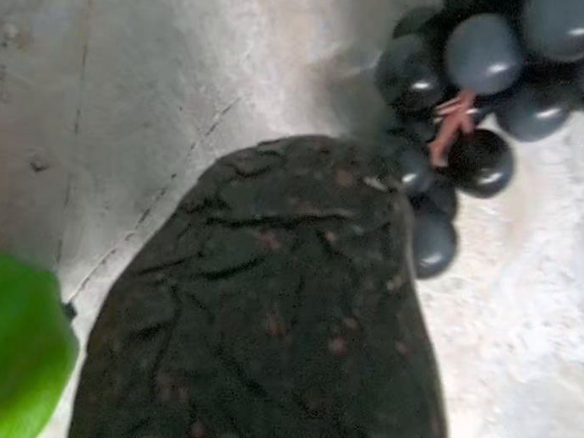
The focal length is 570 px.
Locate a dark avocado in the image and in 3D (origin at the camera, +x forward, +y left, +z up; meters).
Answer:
(257,379), at (0.070, 0.005, -0.017)

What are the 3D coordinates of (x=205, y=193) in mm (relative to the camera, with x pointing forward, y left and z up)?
(84, 13, 4)

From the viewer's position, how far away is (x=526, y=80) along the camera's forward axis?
0.463ft

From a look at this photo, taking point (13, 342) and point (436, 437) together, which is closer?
point (436, 437)

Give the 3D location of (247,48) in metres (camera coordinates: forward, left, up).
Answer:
(0.157, 0.013, 0.045)

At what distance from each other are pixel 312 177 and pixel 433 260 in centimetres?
6.8

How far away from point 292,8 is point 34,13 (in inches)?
2.80

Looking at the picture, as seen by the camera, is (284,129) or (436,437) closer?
(436,437)

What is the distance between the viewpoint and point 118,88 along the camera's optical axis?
0.148 metres

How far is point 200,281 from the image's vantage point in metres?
0.074

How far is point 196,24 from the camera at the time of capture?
0.152 meters

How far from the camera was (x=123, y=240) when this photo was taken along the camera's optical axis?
6.05 inches

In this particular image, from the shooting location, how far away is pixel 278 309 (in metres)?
0.073

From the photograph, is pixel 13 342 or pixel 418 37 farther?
pixel 418 37

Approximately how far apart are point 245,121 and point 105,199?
4.4 cm

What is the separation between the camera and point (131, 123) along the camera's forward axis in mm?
150

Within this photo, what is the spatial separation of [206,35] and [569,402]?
16.0 centimetres

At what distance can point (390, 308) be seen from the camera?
0.078 m
